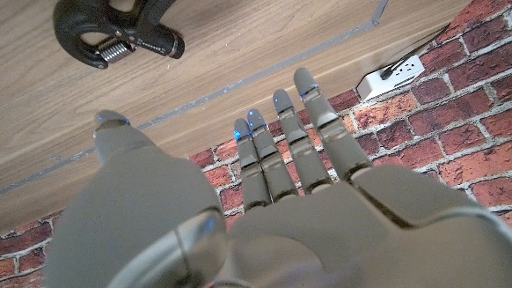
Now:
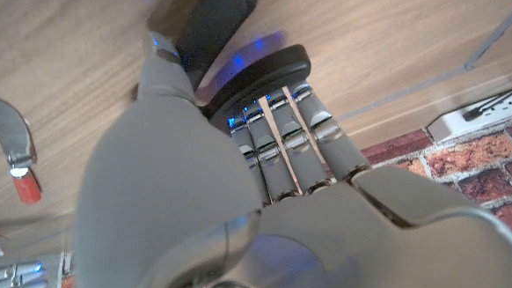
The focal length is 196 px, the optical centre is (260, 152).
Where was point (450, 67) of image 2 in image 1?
[362, 21]
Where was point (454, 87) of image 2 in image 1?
[369, 44]
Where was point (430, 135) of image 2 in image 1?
[358, 94]
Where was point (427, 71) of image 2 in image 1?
[344, 22]
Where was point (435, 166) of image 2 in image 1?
[360, 120]
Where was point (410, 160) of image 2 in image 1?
[342, 116]
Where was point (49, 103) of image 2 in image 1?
out of view
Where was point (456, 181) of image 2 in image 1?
[375, 132]
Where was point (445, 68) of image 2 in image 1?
[358, 21]
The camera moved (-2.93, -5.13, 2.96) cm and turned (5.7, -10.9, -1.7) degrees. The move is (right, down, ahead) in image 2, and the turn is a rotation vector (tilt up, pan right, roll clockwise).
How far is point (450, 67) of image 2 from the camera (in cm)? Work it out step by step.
Same point in image 1: (362, 21)
Lens distortion: small, but non-square pixels can throw off triangulation
Depth by eye ≈ 25.9 cm
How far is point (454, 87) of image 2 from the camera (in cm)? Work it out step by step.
Same point in image 1: (369, 44)
Lens distortion: small, but non-square pixels can throw off triangulation
Depth by eye ≈ 32.0 cm
